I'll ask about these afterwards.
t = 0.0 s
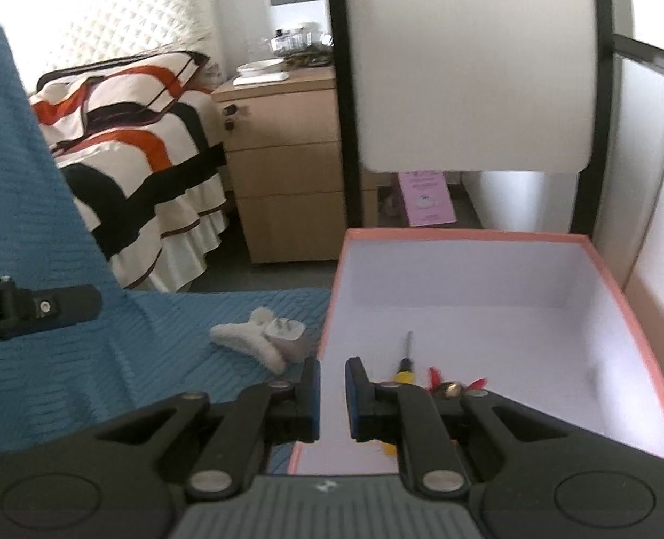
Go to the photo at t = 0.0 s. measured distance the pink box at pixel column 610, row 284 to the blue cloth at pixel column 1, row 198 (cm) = 74.3
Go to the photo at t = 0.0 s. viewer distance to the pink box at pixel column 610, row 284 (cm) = 34.3
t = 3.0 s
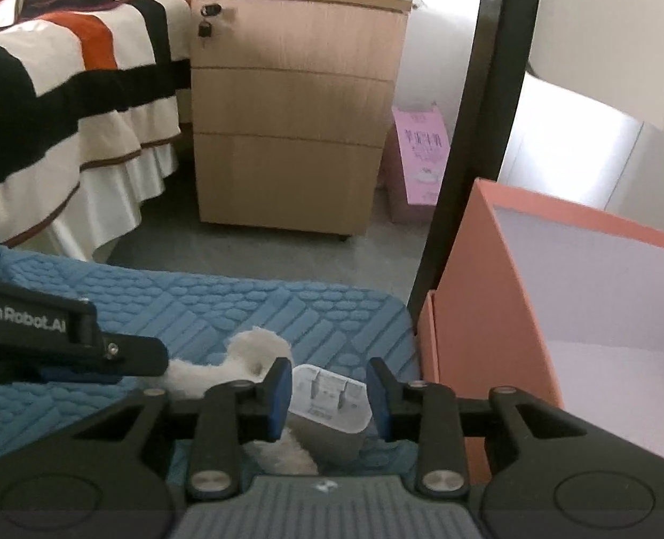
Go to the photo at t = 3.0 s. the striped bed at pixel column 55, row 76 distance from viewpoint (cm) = 37.5
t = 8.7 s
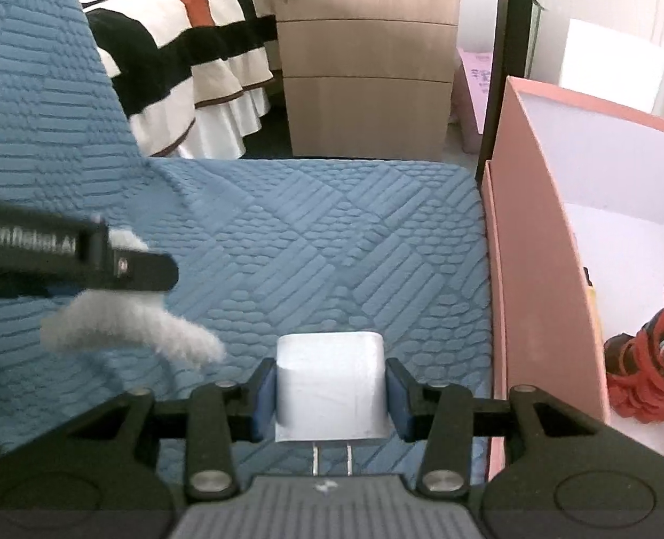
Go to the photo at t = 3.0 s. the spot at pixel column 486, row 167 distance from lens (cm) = 21.9
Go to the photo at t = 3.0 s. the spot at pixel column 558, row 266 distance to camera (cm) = 23.2
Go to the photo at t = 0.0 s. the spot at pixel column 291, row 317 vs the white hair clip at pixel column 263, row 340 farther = spot at pixel column 291, row 317
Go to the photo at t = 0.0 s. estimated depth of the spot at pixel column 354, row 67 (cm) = 36.2
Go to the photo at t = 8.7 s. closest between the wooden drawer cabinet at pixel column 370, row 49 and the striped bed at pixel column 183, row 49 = striped bed
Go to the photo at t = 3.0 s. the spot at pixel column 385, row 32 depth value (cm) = 62.9
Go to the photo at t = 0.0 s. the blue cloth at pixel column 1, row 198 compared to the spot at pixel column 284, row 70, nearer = blue cloth at pixel column 1, row 198
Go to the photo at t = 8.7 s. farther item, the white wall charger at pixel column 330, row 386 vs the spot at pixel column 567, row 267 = spot at pixel column 567, row 267
